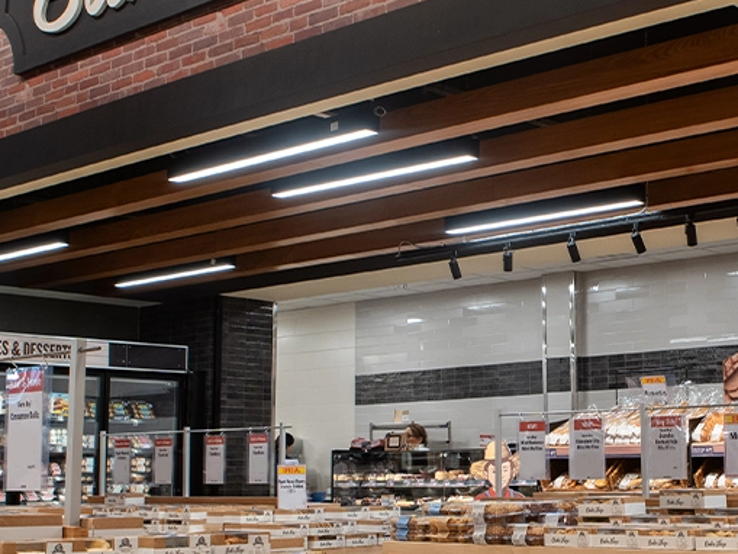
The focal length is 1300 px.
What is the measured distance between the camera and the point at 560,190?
339 inches

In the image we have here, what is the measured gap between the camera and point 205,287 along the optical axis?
13357mm

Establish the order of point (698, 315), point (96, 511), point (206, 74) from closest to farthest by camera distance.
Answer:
1. point (96, 511)
2. point (206, 74)
3. point (698, 315)

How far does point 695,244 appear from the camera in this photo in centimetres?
960

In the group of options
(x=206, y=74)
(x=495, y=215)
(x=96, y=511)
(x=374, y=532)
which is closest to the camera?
(x=374, y=532)

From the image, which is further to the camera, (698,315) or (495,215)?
(698,315)

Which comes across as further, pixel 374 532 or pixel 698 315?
pixel 698 315

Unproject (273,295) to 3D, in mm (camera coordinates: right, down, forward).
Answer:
(-978, 184, 13825)

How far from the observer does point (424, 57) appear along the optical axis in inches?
244

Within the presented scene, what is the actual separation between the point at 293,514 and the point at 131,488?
7086 millimetres

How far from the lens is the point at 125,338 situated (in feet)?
47.3

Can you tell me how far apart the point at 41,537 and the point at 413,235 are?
660cm

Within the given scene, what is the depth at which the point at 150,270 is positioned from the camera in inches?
501

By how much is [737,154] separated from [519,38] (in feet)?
7.47

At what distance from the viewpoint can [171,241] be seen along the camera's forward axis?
11.5 m

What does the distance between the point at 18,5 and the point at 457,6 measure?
4.55m

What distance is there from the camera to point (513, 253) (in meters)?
11.2

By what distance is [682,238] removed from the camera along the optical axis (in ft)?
34.0

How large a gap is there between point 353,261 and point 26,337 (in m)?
3.01

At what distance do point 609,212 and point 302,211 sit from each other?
7.75 ft

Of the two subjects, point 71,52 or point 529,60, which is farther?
point 71,52

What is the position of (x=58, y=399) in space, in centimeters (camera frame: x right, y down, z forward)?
(-295, 117, 1309)

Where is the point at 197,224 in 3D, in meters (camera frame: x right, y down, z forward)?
(-1.27, -0.40, 10.01)
